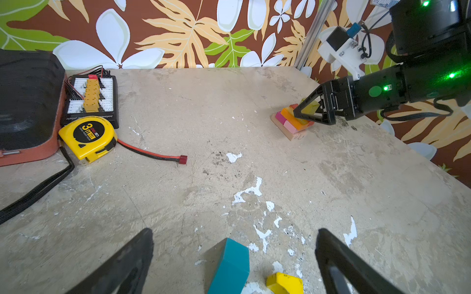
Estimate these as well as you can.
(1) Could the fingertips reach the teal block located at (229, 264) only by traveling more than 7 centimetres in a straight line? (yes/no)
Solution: yes
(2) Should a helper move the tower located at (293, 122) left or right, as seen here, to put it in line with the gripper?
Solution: left
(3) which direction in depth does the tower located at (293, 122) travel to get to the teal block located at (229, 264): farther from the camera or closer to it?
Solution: closer
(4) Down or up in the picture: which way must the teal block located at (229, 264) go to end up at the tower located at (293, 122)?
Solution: up
